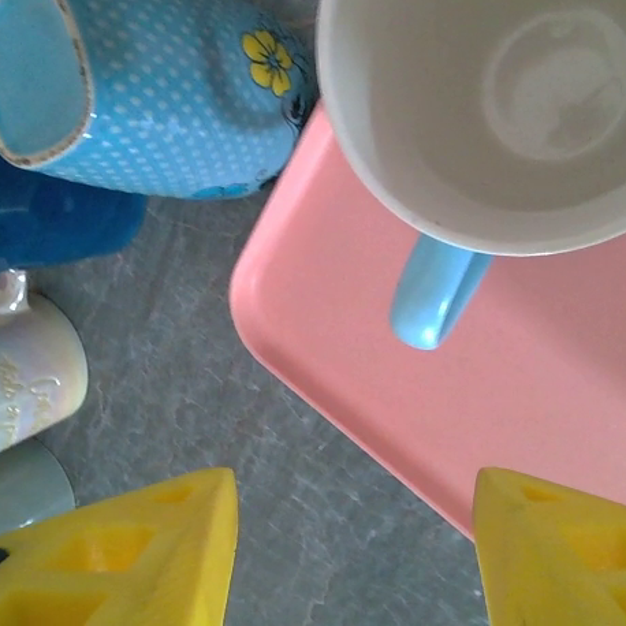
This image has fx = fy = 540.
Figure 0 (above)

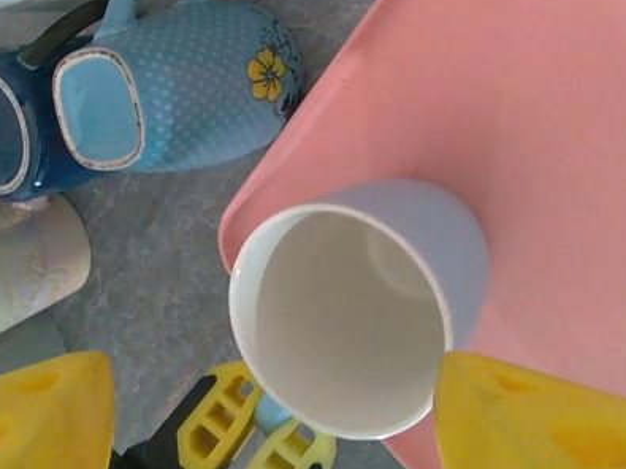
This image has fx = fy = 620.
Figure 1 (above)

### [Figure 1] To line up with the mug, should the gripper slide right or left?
left

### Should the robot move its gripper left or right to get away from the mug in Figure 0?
left

